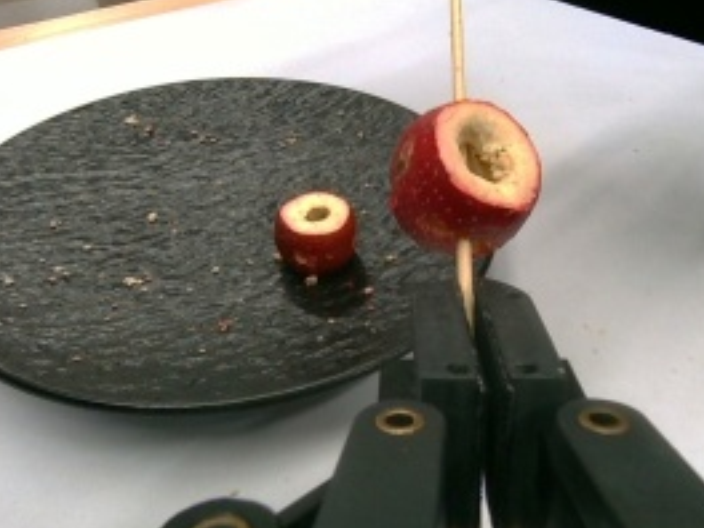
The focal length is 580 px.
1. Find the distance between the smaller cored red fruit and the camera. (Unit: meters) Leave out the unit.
0.205
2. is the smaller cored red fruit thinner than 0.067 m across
Yep.
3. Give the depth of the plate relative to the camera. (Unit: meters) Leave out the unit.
0.202
